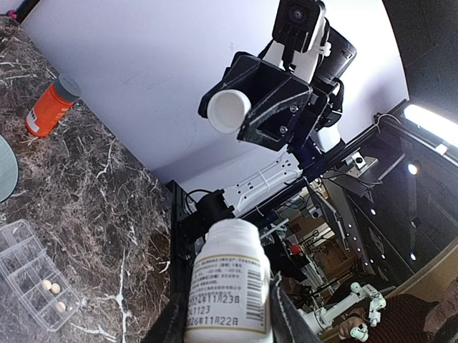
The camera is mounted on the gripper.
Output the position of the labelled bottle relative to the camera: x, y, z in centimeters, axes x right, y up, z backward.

[0.2, -4.0, -8.1]

